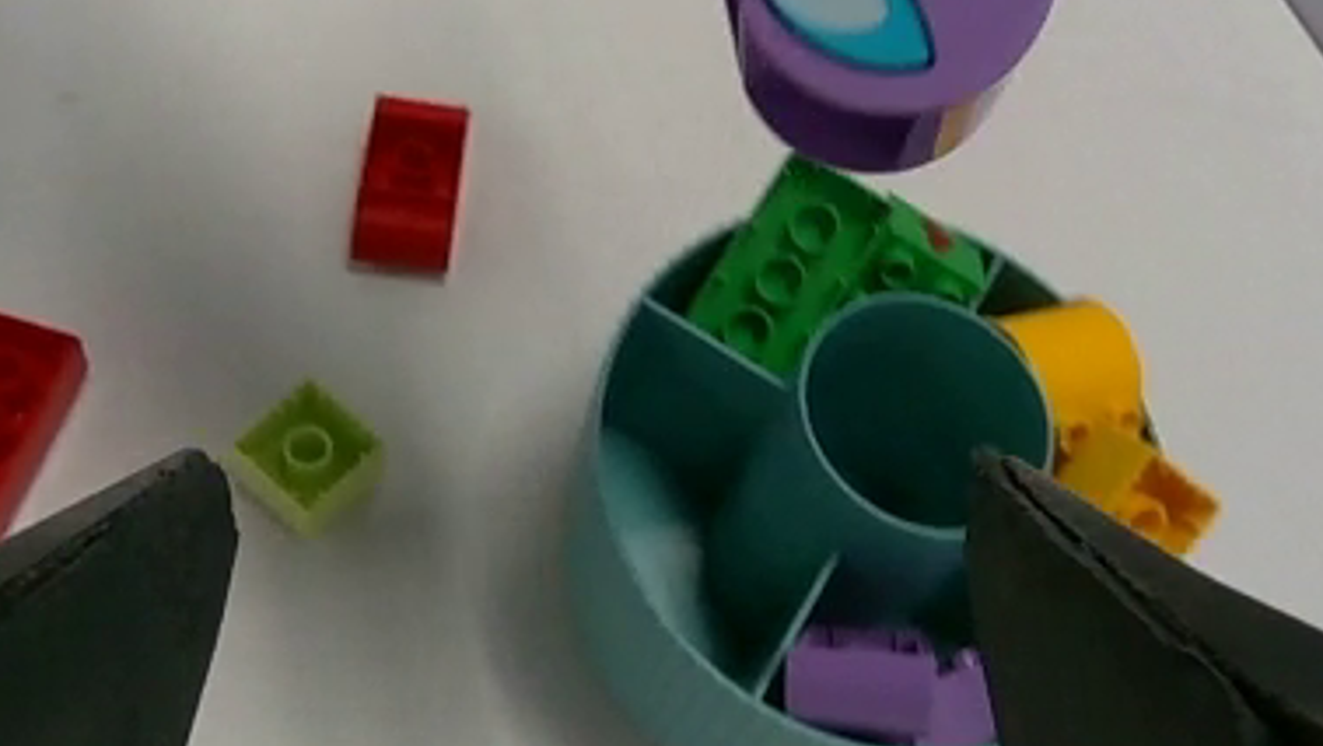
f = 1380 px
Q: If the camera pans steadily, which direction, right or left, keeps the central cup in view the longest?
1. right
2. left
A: 1
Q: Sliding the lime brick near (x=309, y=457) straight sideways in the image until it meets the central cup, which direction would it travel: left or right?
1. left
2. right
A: 2
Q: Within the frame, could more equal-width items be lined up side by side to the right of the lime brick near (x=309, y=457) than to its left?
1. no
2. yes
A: 2
